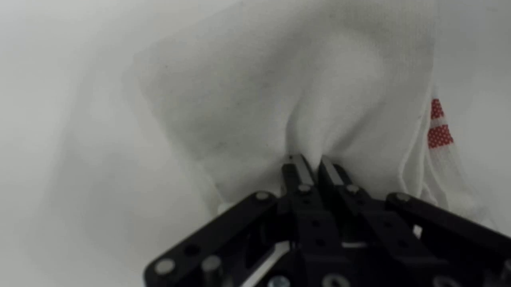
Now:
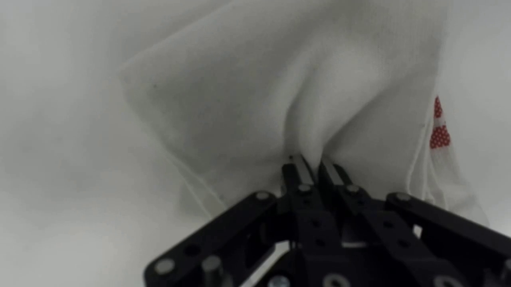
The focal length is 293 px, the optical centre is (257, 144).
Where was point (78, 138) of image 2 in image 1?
[5, 239]
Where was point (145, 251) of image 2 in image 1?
out of view
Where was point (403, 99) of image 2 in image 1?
[239, 158]
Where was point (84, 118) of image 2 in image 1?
[7, 221]
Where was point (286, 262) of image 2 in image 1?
on the gripper
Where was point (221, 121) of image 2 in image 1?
[104, 204]
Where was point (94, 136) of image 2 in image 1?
[16, 235]
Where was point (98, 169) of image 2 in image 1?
[23, 263]
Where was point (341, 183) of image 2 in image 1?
on the gripper
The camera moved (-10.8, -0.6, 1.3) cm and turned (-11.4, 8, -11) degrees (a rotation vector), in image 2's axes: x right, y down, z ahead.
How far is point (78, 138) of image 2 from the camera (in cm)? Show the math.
Same point in image 1: (5, 239)
Lens distortion: small
Corrected for the turn = (5, 239) rotated by (11.4, -8, 11) degrees = (-77, 128)
Disparity in x = -77 - 78 = -155 px
Pixels from centre = -77 - 257 = -334 px
Depth = (focal length × move right - pixels from centre × move ahead) / disparity = (293 × (-10.8) - (-334) × 1.3) / (-155) = (-3164.4 - (-434.2)) / (-155) = -2730.2 / (-155) = 17.6 cm
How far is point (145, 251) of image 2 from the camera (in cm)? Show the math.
Same point in image 1: out of view, so can't triangulate
Depth by eye ≈ 20.2 cm
